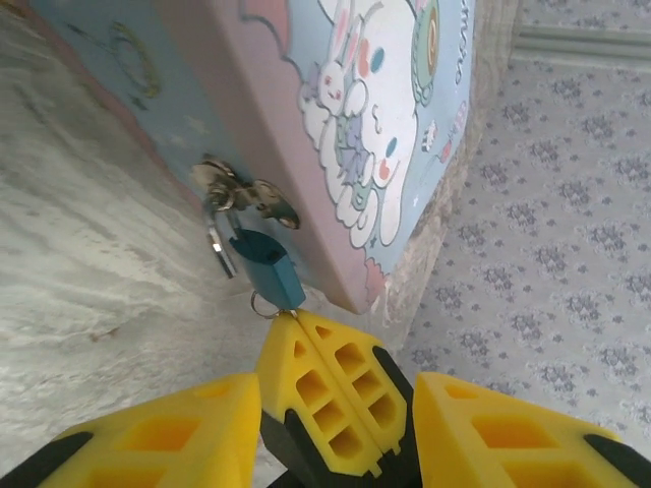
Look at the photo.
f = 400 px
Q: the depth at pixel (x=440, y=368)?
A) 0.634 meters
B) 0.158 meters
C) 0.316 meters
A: A
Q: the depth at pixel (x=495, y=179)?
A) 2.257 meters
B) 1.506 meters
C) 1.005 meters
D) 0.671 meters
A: D
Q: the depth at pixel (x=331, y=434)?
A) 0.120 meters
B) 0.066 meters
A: A
